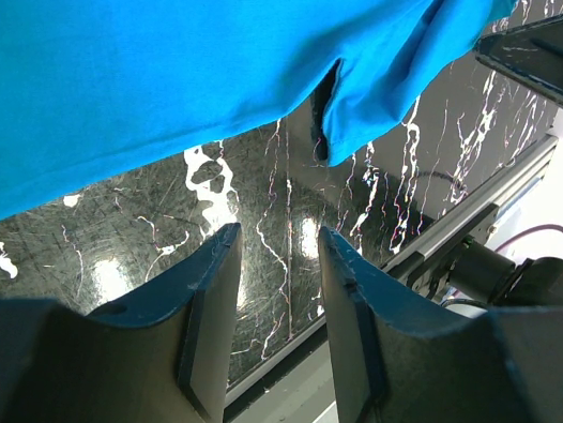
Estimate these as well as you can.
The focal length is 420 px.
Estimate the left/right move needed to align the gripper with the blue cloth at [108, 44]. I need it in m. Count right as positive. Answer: -0.060
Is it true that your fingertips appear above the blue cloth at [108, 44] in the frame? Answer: no
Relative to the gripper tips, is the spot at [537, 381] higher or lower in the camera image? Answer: lower
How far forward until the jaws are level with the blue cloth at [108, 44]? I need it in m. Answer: 0.047
